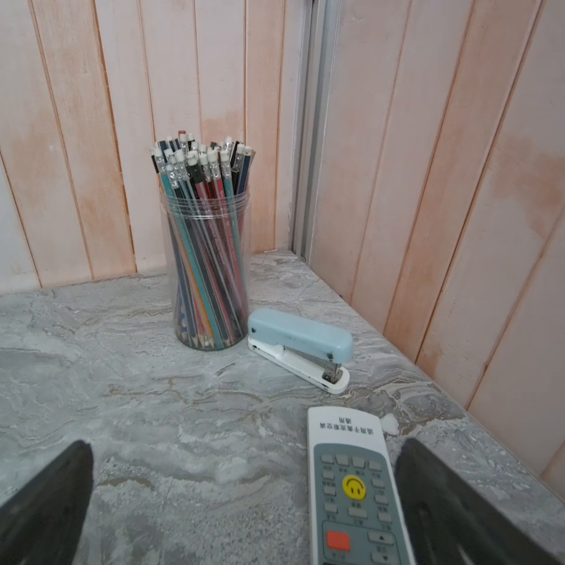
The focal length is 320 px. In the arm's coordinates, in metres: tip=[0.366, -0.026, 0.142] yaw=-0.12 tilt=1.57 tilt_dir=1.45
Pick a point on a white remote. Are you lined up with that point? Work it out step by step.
White remote: at (349, 484)
Spot straight below the gripper: below the image
Gap right in the image ≈ 0.066 m
Gap up in the image ≈ 0.061 m
Image right, in the arm's axes = (cos(yaw), sin(yaw)) = (cos(-0.12), sin(-0.12)) = (0.993, -0.120)
Image up, in the arm's axes = (-sin(yaw), cos(yaw)) = (0.120, 0.993)
Move = gap right × image right + gap up × image up = 0.066 × (0.993, -0.120) + 0.061 × (0.120, 0.993) = (0.073, 0.053) m
Target = tip + move = (0.366, -0.026) + (0.073, 0.053) = (0.439, 0.027) m
Distance to move = √(0.073² + 0.053²) = 0.090 m
Lined up (within 0.02 m)? 0.090 ≥ 0.02, so no
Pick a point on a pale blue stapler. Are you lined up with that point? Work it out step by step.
Pale blue stapler: at (299, 343)
Spot straight below the gripper: below the image
Gap right in the image ≈ 0.051 m
Gap up in the image ≈ 0.165 m
Image right, in the arm's axes = (cos(yaw), sin(yaw)) = (cos(-0.12), sin(-0.12)) = (0.993, -0.120)
Image up, in the arm's axes = (-sin(yaw), cos(yaw)) = (0.120, 0.993)
Move = gap right × image right + gap up × image up = 0.051 × (0.993, -0.120) + 0.165 × (0.120, 0.993) = (0.070, 0.158) m
Target = tip + move = (0.366, -0.026) + (0.070, 0.158) = (0.436, 0.132) m
Distance to move = √(0.070² + 0.158²) = 0.173 m
Lined up (within 0.02 m)? 0.173 ≥ 0.02, so no
